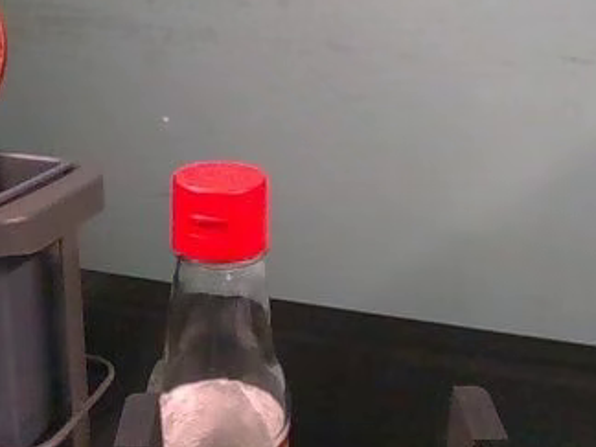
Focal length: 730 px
The red cap at (x=217, y=195) width (inches)? Answer in JSON. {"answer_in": 1.1}
Estimate depth: the red cap at (x=217, y=195). Measure in inches. Answer in JSON. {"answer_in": 8.0}
